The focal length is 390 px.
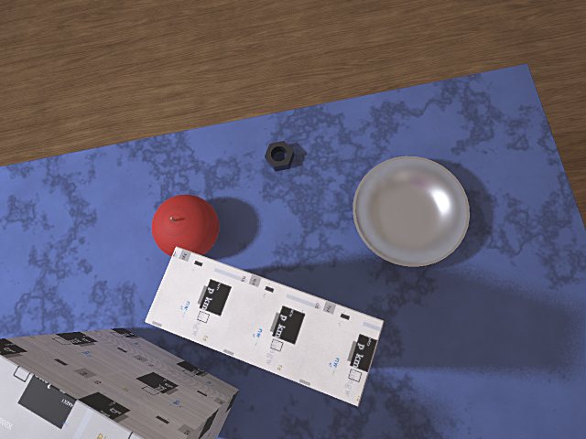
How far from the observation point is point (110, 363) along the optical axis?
0.35 metres

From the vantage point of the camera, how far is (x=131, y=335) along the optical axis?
1.517ft

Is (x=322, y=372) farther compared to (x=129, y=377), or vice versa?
(x=129, y=377)

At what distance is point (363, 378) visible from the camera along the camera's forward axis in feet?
0.86

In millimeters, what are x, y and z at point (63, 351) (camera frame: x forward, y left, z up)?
(328, 192, -111)

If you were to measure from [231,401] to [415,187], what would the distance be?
0.33 meters

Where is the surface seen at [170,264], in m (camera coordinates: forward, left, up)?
(0.292, 0.091, -0.034)

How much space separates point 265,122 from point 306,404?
351 mm

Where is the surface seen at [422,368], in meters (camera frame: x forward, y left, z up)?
(0.438, -0.144, -0.166)

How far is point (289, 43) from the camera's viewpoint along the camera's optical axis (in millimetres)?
1287

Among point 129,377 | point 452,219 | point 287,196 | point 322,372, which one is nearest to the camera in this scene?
point 322,372

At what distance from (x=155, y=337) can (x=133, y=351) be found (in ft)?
0.20

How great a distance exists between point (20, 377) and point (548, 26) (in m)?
1.54

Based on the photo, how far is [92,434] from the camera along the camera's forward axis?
256 mm

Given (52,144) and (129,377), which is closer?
(129,377)

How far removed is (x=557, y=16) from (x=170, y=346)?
146.0cm

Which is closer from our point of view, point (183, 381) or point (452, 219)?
point (183, 381)

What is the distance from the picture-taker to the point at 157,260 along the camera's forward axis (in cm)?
49.2

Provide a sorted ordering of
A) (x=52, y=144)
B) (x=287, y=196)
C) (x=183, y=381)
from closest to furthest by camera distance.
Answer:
1. (x=183, y=381)
2. (x=287, y=196)
3. (x=52, y=144)

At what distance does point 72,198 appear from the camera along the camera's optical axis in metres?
0.52

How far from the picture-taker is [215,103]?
1.26 metres

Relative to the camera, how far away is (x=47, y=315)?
1.603 feet

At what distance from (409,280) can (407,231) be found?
0.188 feet
